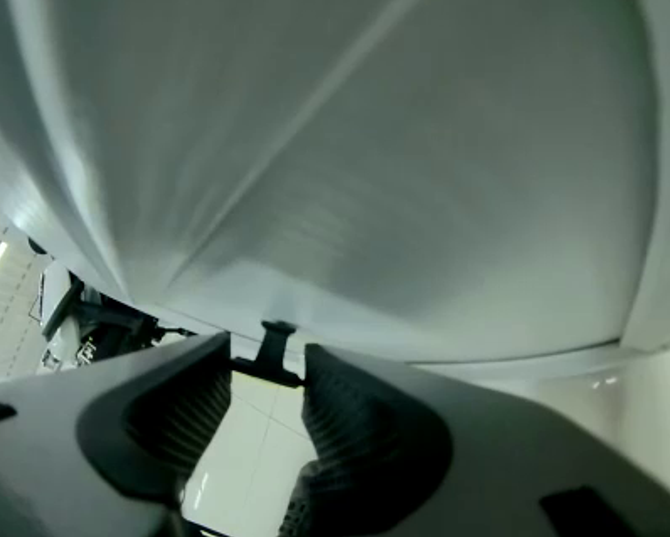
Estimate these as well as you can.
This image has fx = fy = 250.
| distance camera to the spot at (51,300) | 56cm |
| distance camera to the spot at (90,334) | 66cm |
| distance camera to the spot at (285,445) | 56cm |
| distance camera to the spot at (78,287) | 61cm |
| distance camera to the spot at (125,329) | 71cm |
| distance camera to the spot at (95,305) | 64cm |
